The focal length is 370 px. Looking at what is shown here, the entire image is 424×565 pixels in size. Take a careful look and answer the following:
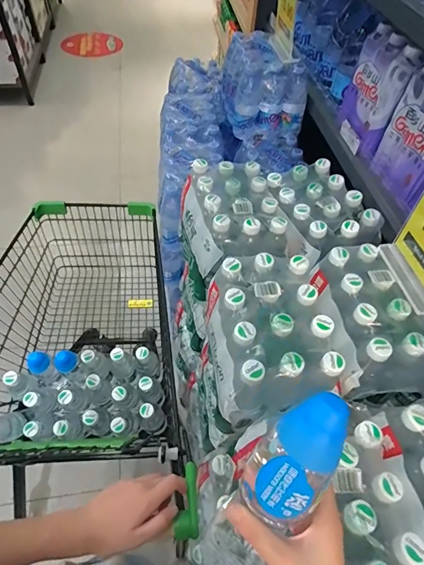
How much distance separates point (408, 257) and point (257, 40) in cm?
88.4

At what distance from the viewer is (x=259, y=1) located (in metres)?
1.493

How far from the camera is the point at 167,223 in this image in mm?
1050

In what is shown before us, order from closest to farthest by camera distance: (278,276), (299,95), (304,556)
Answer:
(304,556) → (278,276) → (299,95)

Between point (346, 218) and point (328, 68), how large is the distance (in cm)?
57.6

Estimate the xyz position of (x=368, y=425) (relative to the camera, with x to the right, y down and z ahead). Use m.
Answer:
(0.210, 0.192, 0.497)

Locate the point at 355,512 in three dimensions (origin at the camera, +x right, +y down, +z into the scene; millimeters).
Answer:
(161, 259, 415)

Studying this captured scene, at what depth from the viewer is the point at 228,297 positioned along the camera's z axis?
587mm

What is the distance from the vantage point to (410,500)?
1.505ft

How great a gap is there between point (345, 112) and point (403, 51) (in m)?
0.206

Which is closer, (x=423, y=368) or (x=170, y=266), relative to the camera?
(x=423, y=368)

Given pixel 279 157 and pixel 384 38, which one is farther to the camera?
pixel 279 157

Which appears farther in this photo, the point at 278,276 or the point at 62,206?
the point at 62,206

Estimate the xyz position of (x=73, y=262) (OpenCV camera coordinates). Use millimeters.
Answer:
(-491, -72, 1314)

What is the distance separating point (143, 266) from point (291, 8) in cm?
89.1

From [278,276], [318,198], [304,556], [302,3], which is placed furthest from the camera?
[302,3]

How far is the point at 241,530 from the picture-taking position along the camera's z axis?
0.299 metres

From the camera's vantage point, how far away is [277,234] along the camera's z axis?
0.749 m

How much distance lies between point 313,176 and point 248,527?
2.401ft

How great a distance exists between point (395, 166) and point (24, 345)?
1092 millimetres

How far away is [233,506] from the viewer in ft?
1.011

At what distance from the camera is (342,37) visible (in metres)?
1.002

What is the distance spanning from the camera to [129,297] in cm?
131.5
